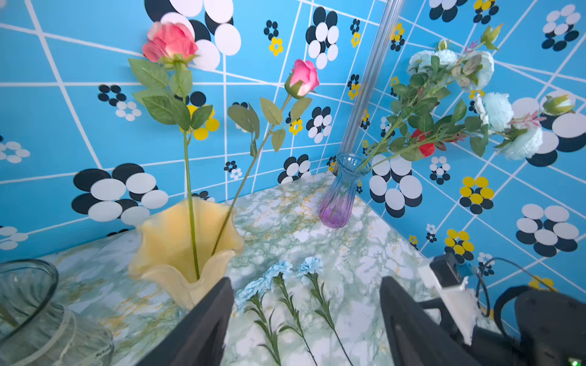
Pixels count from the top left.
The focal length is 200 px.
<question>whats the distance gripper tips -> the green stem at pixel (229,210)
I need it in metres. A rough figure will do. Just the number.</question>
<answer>0.29</answer>
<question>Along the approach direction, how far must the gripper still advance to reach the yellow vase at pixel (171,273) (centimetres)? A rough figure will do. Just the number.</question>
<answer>11</answer>
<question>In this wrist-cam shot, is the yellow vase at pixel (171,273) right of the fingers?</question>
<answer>no</answer>
